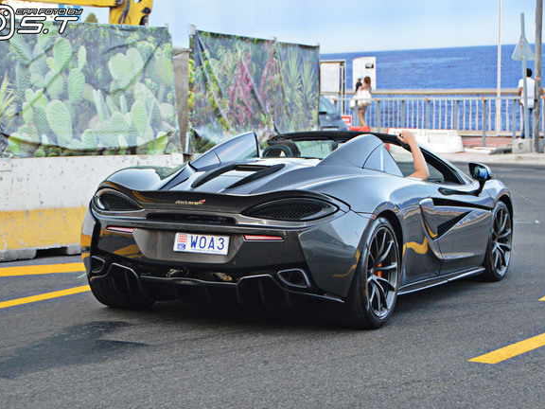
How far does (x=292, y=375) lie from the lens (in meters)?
4.32

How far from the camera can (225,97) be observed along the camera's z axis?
494 inches

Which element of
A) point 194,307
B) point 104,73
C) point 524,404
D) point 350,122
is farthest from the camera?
point 350,122

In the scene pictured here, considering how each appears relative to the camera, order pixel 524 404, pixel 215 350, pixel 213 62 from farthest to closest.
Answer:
1. pixel 213 62
2. pixel 215 350
3. pixel 524 404

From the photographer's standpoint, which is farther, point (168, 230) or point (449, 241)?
point (449, 241)

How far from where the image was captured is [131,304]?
5.84 m

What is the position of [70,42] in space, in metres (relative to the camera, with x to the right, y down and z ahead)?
(-2.13, -1.71, 9.47)

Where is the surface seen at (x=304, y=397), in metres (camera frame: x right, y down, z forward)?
(0.14, 0.85, 3.97)

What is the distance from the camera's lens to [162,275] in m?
5.12

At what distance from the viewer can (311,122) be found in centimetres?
1520

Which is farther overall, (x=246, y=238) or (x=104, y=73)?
(x=104, y=73)

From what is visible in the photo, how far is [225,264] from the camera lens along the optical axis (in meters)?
4.94

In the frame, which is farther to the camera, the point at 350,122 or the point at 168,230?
the point at 350,122

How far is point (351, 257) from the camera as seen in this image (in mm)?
4997

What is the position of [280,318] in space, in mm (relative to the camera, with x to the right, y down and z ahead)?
(50, 709, 5578)

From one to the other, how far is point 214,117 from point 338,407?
872 centimetres

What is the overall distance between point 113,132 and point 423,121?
1746cm

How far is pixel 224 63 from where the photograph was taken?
1257 centimetres

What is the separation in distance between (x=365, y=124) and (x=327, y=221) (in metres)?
22.7

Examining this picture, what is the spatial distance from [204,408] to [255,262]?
4.10 ft

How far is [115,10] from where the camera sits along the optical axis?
560 inches

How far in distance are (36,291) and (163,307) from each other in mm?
1211

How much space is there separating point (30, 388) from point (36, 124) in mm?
5495
